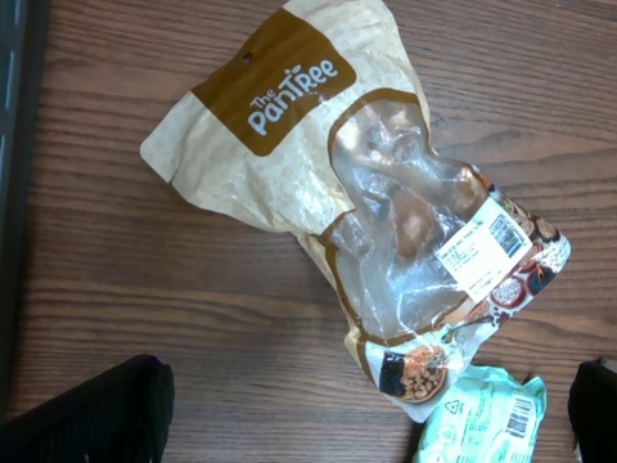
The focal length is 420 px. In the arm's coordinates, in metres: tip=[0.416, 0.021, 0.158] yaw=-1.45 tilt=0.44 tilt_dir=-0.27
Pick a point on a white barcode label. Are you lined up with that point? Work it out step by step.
White barcode label: at (482, 252)
Where the gripper would land: (318, 273)
Error right in the picture ≈ 0.088 m
Error up in the picture ≈ 0.017 m
Picture right, in the arm's axes = (cos(yaw), sin(yaw)) = (cos(-1.45), sin(-1.45)) = (0.121, -0.993)
Picture up, in the arm's axes = (-sin(yaw), cos(yaw)) = (0.993, 0.121)
Move = error right × picture right + error up × picture up = 0.088 × (0.121, -0.993) + 0.017 × (0.993, 0.121) = (0.028, -0.085) m
New position = tip + move = (0.416, 0.021) + (0.028, -0.085) = (0.444, -0.064) m
Length of the move = √(0.028² + (-0.085)²) = 0.089 m
Lined up (within 0.02 m)? 0.089 ≥ 0.02, so no
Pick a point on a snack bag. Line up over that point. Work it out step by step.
Snack bag: at (287, 147)
Where the gripper would land: (318, 273)
Error right in the picture ≈ -0.019 m
Error up in the picture ≈ 0.069 m
Picture right, in the arm's axes = (cos(yaw), sin(yaw)) = (cos(-1.45), sin(-1.45)) = (0.121, -0.993)
Picture up, in the arm's axes = (-sin(yaw), cos(yaw)) = (0.993, 0.121)
Move = error right × picture right + error up × picture up = -0.019 × (0.121, -0.993) + 0.069 × (0.993, 0.121) = (0.066, 0.027) m
New position = tip + move = (0.416, 0.021) + (0.066, 0.027) = (0.482, 0.048) m
Length of the move = √(0.066² + 0.027²) = 0.071 m
Lined up to begin with (within 0.02 m)? 0.071 ≥ 0.02, so no
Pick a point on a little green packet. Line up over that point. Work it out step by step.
Little green packet: at (487, 416)
Where the gripper would land: (318, 273)
Error right in the picture ≈ 0.103 m
Error up in the picture ≈ -0.087 m
Picture right, in the arm's axes = (cos(yaw), sin(yaw)) = (cos(-1.45), sin(-1.45)) = (0.121, -0.993)
Picture up, in the arm's axes = (-sin(yaw), cos(yaw)) = (0.993, 0.121)
Move = error right × picture right + error up × picture up = 0.103 × (0.121, -0.993) + (-0.087) × (0.993, 0.121) = (-0.074, -0.113) m
New position = tip + move = (0.416, 0.021) + (-0.074, -0.113) = (0.342, -0.092) m
Length of the move = √((-0.074)² + (-0.113)²) = 0.135 m
Lined up to begin with (within 0.02 m)? 0.135 ≥ 0.02, so no
